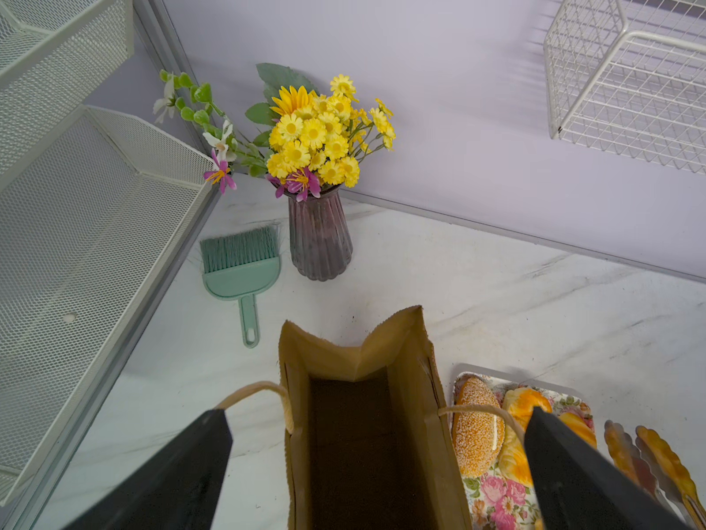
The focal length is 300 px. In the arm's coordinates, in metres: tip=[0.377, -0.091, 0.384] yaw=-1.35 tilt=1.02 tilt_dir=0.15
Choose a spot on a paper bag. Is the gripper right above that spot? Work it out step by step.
Paper bag: at (373, 473)
Where the gripper would land: (357, 449)
Error right in the picture ≈ 0.023 m
Error up in the picture ≈ -0.025 m
Picture right, in the arm's axes = (cos(yaw), sin(yaw)) = (cos(-1.35), sin(-1.35)) = (0.219, -0.976)
Picture up, in the arm's axes = (-sin(yaw), cos(yaw)) = (0.976, 0.219)
Move = error right × picture right + error up × picture up = 0.023 × (0.219, -0.976) + (-0.025) × (0.976, 0.219) = (-0.019, -0.028) m
Target = tip + move = (0.377, -0.091) + (-0.019, -0.028) = (0.358, -0.119) m
Length of the move = √((-0.019)² + (-0.028)²) = 0.034 m
Lined up (within 0.02 m)? 0.034 ≥ 0.02, so no
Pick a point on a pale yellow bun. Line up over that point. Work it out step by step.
Pale yellow bun: at (476, 427)
Where the gripper would land: (357, 449)
Error right in the picture ≈ 0.157 m
Error up in the picture ≈ 0.023 m
Picture right, in the arm's axes = (cos(yaw), sin(yaw)) = (cos(-1.35), sin(-1.35)) = (0.219, -0.976)
Picture up, in the arm's axes = (-sin(yaw), cos(yaw)) = (0.976, 0.219)
Move = error right × picture right + error up × picture up = 0.157 × (0.219, -0.976) + 0.023 × (0.976, 0.219) = (0.057, -0.148) m
Target = tip + move = (0.377, -0.091) + (0.057, -0.148) = (0.434, -0.239) m
Length of the move = √(0.057² + (-0.148)²) = 0.159 m
Lined up before the move (within 0.02 m)? 0.159 ≥ 0.02, so no
